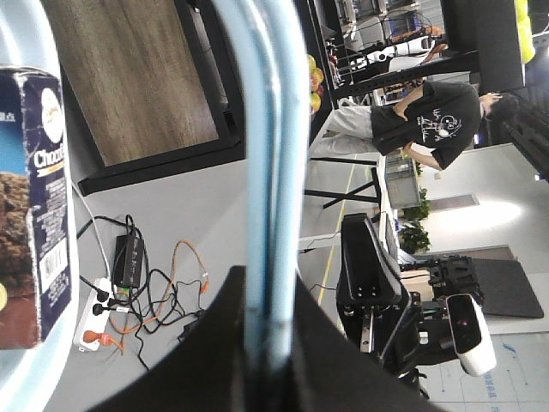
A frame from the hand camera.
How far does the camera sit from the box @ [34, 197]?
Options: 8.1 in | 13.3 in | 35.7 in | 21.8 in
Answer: 8.1 in
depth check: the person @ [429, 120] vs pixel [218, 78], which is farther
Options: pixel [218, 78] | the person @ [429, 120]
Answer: the person @ [429, 120]
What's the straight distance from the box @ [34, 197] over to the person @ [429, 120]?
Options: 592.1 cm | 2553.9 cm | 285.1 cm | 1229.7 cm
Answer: 285.1 cm
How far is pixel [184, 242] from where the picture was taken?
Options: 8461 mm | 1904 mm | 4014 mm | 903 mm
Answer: 1904 mm
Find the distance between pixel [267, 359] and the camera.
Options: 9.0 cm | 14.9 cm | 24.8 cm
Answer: 9.0 cm
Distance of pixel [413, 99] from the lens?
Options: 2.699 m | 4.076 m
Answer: 2.699 m
